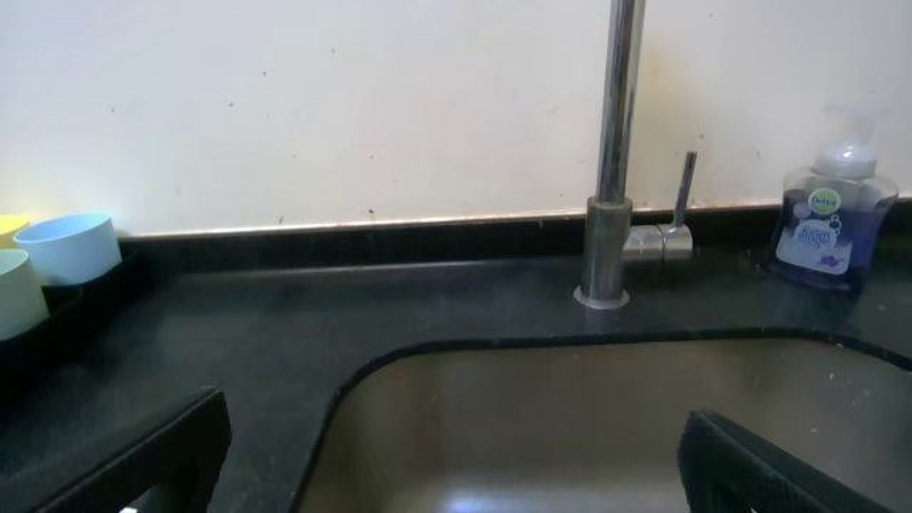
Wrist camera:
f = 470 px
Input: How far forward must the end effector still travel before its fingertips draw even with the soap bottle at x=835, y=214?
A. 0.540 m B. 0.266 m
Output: B.
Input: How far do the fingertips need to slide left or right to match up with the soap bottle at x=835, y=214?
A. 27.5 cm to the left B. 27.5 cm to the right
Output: B.
